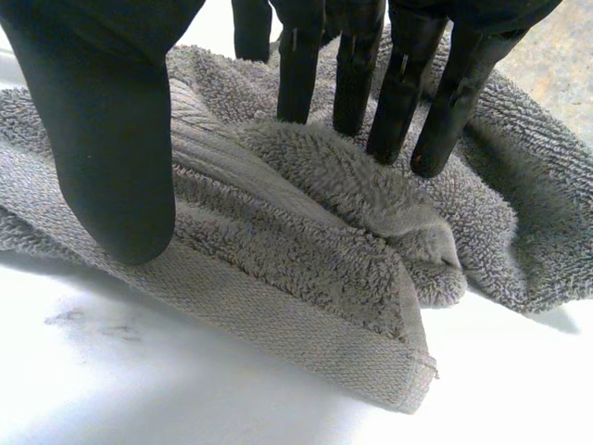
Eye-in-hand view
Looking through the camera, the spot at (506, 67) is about 64.9cm away.
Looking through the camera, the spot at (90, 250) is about 11.5cm away.
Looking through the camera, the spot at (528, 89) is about 61.5cm away.
